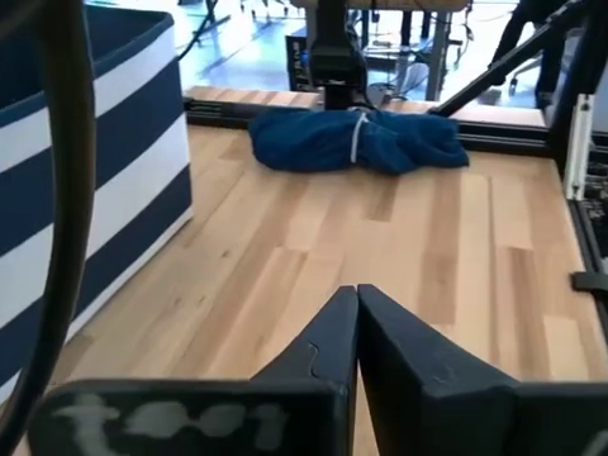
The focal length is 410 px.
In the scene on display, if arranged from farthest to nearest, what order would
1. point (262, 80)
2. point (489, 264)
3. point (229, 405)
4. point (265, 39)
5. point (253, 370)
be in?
point (265, 39)
point (262, 80)
point (489, 264)
point (253, 370)
point (229, 405)

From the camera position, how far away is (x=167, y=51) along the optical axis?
0.436 meters

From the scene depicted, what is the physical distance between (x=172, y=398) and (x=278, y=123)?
0.650 m

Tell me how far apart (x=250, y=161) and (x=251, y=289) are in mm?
292

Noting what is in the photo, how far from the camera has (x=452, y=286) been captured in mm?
460

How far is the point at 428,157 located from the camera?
0.639 meters

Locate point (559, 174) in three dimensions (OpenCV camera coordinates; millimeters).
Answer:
(402, -85, 624)

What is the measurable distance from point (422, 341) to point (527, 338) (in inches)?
15.69

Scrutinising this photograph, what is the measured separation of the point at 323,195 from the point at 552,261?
1.034 feet

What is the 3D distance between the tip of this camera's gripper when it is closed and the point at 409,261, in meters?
0.404

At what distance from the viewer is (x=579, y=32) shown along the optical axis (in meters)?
0.548

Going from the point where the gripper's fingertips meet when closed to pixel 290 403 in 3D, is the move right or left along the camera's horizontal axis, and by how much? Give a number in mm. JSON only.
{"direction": "left", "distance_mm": 16}

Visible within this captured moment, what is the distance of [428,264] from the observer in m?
0.492

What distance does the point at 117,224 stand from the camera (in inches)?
17.52

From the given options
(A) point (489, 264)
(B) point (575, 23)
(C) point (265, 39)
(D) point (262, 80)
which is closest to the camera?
(A) point (489, 264)

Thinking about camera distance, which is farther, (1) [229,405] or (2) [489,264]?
(2) [489,264]

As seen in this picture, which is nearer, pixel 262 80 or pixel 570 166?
pixel 570 166

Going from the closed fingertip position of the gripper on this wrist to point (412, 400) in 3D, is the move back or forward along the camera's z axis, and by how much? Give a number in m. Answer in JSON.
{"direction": "back", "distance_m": 0.049}

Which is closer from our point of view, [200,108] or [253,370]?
[253,370]

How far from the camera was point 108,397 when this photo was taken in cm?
3.5

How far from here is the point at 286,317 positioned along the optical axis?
0.441 metres

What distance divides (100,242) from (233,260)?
0.151 metres

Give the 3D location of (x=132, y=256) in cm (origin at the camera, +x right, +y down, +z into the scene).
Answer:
(-20.0, 3.3, 48.6)

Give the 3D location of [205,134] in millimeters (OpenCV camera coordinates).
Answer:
(-185, -176, 786)

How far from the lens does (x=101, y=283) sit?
0.453 m

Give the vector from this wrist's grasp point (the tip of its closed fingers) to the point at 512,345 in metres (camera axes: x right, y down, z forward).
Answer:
(0.193, 0.097, 0.288)

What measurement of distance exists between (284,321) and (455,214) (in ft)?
0.941
